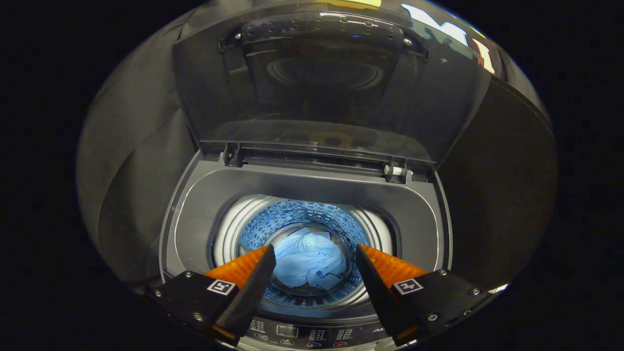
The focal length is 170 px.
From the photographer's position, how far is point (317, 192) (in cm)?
23.6

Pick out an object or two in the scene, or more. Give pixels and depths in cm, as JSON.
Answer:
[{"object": "glossy dark hinged lid", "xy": [325, 82], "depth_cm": 16.0}, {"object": "crumpled pale blue cloth garment", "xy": [310, 262], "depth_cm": 20.8}, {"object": "perforated metal drum", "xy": [299, 216], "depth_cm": 24.8}]

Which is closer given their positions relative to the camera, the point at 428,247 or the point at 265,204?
the point at 428,247

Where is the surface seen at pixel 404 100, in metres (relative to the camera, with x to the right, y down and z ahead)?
(0.108, -0.104, 0.154)

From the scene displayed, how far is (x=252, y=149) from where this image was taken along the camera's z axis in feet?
0.785

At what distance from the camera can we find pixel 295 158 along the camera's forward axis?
0.790ft

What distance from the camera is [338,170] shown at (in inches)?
8.95

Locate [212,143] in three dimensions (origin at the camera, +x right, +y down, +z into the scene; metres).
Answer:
(-0.163, -0.061, 0.233)

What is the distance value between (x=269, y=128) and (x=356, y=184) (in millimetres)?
149

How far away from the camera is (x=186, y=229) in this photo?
0.555ft

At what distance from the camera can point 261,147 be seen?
23.7cm

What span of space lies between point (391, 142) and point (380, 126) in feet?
0.107

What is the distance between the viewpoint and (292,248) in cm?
22.1

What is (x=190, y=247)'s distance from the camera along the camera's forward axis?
0.162 m

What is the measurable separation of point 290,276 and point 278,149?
0.702ft

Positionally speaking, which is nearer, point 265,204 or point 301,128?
point 301,128

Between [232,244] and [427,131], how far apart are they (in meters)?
0.334
